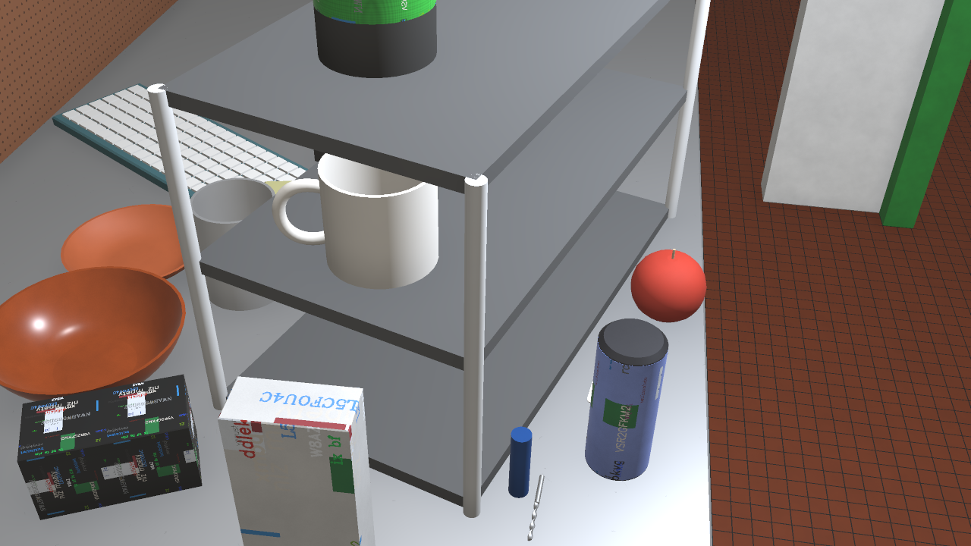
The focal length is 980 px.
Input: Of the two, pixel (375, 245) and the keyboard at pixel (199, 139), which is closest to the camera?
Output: pixel (375, 245)
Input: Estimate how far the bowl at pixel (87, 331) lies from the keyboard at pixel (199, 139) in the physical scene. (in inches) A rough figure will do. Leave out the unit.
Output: 14
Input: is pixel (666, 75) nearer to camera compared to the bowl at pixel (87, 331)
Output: No.
